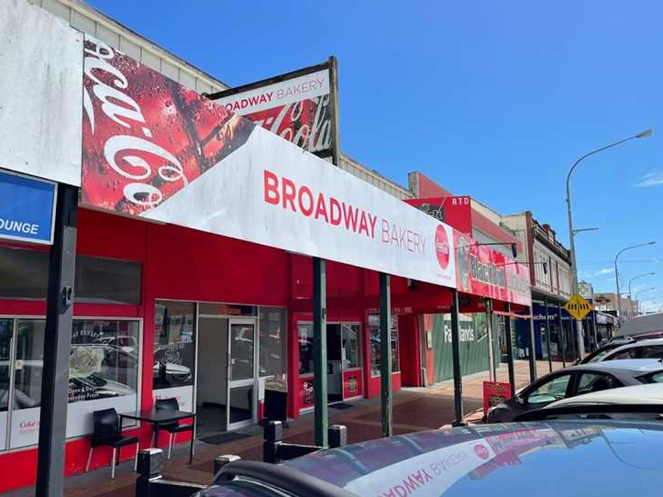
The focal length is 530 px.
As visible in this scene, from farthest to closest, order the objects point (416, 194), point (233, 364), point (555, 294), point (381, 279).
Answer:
1. point (555, 294)
2. point (416, 194)
3. point (233, 364)
4. point (381, 279)

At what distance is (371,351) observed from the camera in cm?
1566

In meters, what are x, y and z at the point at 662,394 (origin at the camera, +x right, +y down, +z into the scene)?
(2.23, 0.99, 3.64)

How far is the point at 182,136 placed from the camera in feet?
14.7

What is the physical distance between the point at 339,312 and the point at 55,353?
438 inches

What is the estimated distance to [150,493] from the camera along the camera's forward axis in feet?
8.37

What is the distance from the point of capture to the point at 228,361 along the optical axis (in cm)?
1034

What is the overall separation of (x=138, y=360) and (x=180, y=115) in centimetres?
501

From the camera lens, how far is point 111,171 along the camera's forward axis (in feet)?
12.5

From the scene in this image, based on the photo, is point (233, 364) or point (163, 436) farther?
point (233, 364)

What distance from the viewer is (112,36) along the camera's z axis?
8155 mm

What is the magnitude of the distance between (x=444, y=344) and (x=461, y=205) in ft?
17.8

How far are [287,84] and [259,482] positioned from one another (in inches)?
257

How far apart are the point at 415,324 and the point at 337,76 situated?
1281 centimetres

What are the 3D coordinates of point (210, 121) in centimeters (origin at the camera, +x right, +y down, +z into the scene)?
(-111, -116, 485)

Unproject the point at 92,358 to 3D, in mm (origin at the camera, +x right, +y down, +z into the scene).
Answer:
(-3452, 1580, 7611)

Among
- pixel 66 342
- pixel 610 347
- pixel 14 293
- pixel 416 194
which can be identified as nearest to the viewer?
pixel 66 342

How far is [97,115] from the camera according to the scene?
3.78 m

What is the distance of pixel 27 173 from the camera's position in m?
3.32

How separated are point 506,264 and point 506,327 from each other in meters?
2.33

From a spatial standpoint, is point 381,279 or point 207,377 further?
point 207,377

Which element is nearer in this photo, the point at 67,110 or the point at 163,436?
the point at 67,110

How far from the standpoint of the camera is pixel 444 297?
11.1 m
